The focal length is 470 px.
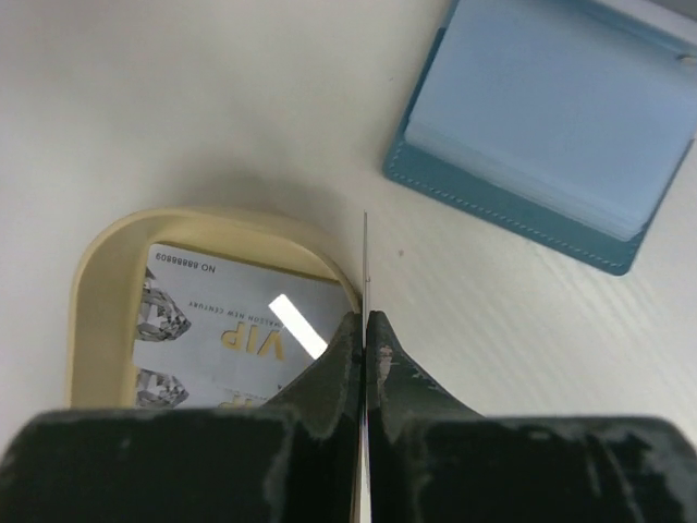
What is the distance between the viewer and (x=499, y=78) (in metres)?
0.166

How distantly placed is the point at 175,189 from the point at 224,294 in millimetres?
60

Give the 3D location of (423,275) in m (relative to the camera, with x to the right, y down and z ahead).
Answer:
(0.031, 0.006, 0.192)

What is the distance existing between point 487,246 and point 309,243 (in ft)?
0.240

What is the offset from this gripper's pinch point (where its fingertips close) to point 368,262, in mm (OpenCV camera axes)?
(3, -19, 44)

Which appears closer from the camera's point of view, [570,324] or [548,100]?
[548,100]

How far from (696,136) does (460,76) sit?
0.094 metres

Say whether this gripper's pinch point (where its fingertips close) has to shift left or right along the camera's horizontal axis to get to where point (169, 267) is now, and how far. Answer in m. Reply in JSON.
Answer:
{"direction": "left", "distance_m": 0.067}

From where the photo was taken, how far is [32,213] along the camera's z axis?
0.669 feet

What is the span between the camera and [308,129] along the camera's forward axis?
0.610ft

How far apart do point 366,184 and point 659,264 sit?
0.122m

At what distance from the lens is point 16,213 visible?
0.205m

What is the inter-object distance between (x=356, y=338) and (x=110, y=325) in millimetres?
100

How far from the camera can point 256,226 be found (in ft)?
0.514

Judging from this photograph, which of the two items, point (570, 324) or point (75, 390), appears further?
point (570, 324)

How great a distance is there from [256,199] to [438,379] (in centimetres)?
10.7

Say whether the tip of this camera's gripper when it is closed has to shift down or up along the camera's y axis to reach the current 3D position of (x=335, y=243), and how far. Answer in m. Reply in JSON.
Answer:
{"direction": "up", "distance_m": 0.026}

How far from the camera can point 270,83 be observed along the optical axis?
18.4 centimetres

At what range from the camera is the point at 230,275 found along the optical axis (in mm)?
162

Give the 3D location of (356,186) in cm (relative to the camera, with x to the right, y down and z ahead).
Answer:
(0.3, -3.0, 18.8)

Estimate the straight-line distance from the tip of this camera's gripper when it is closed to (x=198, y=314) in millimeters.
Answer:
59

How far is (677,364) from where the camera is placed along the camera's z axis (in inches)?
7.41

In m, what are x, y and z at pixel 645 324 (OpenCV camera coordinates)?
(0.122, 0.026, 0.186)

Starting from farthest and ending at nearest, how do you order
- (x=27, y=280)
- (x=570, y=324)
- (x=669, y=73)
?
(x=27, y=280), (x=570, y=324), (x=669, y=73)

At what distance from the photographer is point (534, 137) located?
16.8 cm

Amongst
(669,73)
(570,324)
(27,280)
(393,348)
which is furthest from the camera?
(27,280)
